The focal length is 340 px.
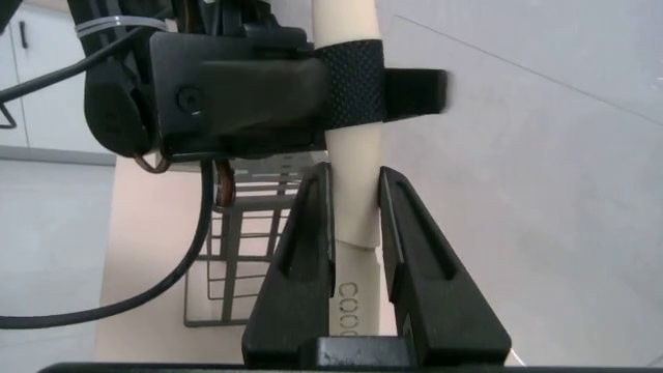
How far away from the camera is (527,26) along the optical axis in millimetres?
452

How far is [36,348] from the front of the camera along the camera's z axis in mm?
1091

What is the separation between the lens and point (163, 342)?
1.391ft

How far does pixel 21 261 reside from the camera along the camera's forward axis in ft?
4.32

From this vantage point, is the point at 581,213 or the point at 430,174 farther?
the point at 430,174

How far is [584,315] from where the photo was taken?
477 millimetres

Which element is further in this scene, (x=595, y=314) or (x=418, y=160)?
(x=418, y=160)

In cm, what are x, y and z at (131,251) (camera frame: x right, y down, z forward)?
(-30.9, 10.3, 52.3)

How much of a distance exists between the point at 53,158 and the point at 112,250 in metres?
1.62

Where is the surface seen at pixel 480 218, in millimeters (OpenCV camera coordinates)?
(282, 63, 638)

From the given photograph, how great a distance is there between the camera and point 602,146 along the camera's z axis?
17.94 inches

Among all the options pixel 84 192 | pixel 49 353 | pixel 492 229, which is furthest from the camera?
pixel 84 192

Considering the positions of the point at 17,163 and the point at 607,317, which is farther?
the point at 17,163

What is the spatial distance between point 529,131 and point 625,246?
0.20m

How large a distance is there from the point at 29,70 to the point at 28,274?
0.85 m

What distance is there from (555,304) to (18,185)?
7.095ft

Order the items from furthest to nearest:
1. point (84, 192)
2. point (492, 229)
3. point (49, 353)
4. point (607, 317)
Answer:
1. point (84, 192)
2. point (49, 353)
3. point (492, 229)
4. point (607, 317)

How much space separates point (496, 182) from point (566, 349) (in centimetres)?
27.7

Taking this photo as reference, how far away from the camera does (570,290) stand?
1.627ft

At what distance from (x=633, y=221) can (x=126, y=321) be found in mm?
665

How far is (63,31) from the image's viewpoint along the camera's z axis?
1.41 meters

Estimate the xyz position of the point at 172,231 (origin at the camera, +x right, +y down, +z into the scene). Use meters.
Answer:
(-0.274, 0.081, 0.586)

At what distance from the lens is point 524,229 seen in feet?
1.84
